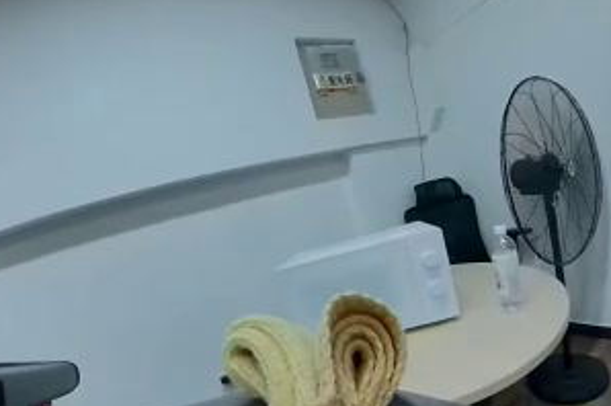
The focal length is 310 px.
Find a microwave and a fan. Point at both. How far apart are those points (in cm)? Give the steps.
Microwave: at (402, 269), depth ≈ 78.5 cm
Fan: at (548, 144), depth ≈ 108.9 cm
Offset across the image ≈ 82.8 cm
Depth offset = 108.9 − 78.5 = 30.4 cm
Straight-line distance = √(offset across the image² + depth offset²) = √(82.8² + 30.4²) = 88.2 cm
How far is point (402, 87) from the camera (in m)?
2.038
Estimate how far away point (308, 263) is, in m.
0.808
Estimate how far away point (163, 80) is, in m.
1.362
